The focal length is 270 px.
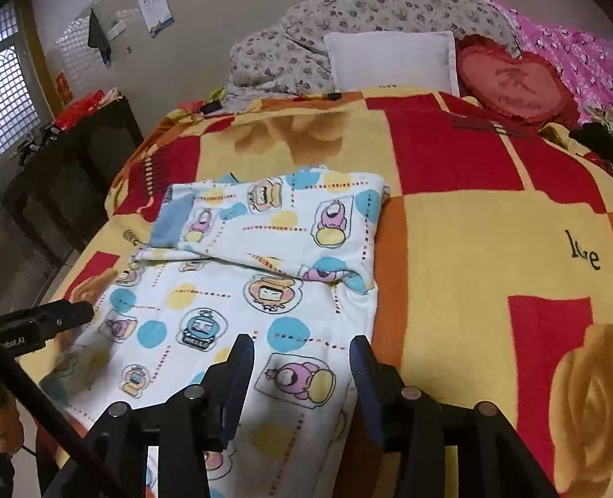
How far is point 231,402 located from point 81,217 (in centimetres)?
238.2

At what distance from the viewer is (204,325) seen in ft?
0.59

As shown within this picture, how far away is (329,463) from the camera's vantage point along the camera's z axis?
0.10 metres

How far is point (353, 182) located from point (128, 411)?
0.22m

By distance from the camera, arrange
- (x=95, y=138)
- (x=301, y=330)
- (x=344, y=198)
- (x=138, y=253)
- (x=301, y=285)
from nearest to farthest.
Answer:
(x=301, y=330), (x=301, y=285), (x=344, y=198), (x=138, y=253), (x=95, y=138)

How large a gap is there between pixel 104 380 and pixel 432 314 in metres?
0.26

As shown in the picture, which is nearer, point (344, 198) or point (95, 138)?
point (344, 198)

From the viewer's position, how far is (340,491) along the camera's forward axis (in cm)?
9.4

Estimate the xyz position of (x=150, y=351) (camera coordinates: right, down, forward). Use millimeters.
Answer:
(-122, 77, 170)

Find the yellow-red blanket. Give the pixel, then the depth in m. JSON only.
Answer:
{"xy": [479, 242], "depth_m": 0.181}

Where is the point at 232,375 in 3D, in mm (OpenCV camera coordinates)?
(-26, 44, 84)

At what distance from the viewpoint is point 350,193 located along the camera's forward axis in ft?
0.70

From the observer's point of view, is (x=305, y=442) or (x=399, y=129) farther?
(x=399, y=129)

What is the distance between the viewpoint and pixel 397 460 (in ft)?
0.33

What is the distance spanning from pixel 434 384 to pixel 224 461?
127 millimetres

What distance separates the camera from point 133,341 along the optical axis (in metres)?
0.18

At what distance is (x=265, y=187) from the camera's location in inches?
9.71

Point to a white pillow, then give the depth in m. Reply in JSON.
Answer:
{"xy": [392, 63], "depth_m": 0.590}

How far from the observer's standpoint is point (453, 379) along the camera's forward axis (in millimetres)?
126
